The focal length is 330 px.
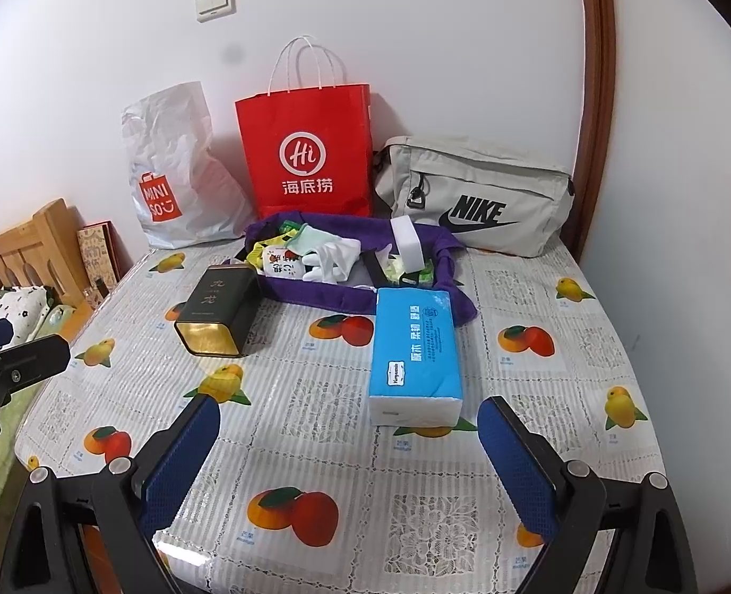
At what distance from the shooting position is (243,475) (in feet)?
0.87

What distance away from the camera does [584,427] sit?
0.940ft

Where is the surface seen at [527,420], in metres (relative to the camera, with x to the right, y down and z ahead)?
(0.174, 0.130, 0.301)

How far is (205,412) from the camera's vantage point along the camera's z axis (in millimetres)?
94

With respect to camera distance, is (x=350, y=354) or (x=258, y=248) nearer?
(x=350, y=354)

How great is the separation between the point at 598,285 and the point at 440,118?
0.51 metres

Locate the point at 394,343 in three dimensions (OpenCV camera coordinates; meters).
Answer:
(0.029, 0.046, 0.322)

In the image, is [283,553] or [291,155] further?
[291,155]

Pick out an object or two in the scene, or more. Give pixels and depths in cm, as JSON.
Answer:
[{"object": "purple fabric tray", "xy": [321, 299], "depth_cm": 44.3}]

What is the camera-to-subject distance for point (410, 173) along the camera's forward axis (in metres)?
0.54

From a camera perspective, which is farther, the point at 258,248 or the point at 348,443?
the point at 258,248

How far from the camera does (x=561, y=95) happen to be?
51.6cm

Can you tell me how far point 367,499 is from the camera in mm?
251

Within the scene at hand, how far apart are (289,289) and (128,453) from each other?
0.31 m

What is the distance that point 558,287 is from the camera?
482mm

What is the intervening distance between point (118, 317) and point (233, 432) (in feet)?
1.11

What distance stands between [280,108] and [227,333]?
0.39m

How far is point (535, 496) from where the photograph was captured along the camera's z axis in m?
0.07
